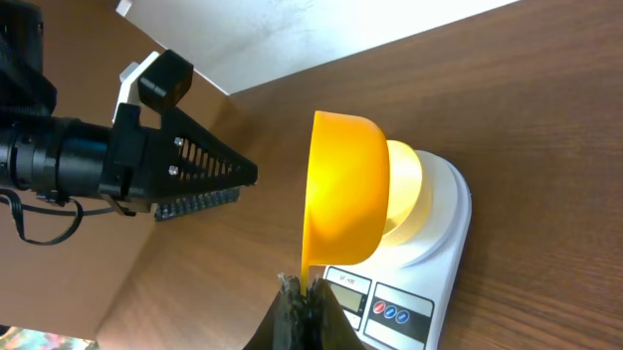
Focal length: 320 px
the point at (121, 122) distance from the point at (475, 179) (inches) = 13.4
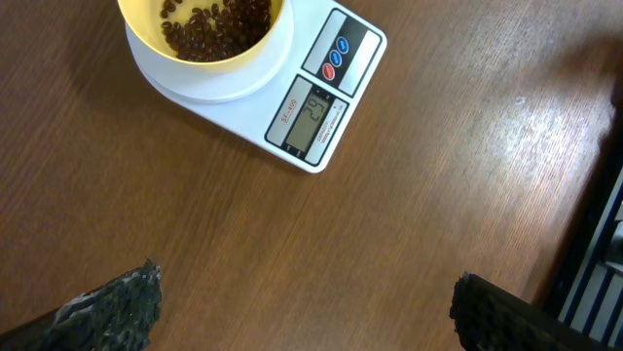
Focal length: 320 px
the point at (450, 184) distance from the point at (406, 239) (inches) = 2.8
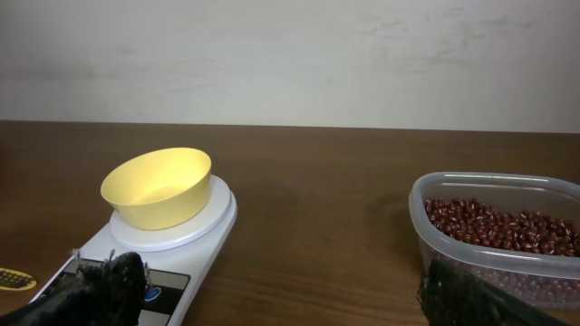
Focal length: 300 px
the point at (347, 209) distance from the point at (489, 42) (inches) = 15.1
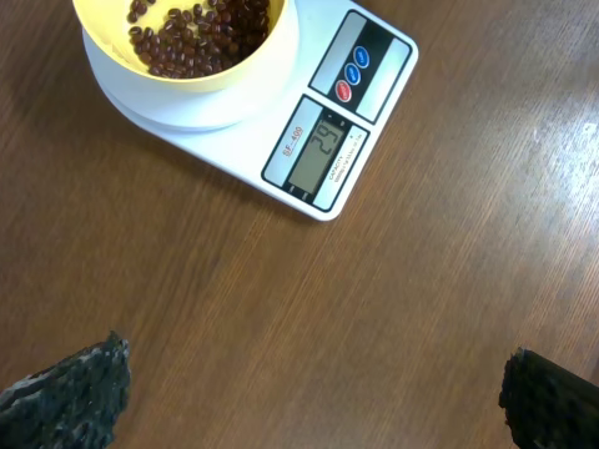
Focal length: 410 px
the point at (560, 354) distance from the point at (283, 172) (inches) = 10.1
